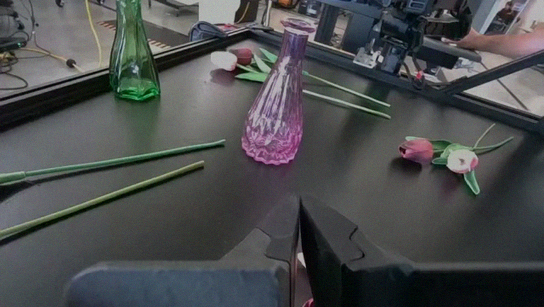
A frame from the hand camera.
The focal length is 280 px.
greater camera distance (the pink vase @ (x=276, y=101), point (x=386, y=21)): point (x=386, y=21)
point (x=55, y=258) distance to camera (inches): 7
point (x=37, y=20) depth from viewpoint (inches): 105
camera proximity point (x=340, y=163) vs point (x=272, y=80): point (x=272, y=80)
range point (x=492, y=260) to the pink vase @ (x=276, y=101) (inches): 10
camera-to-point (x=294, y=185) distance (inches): 11
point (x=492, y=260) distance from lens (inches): 10
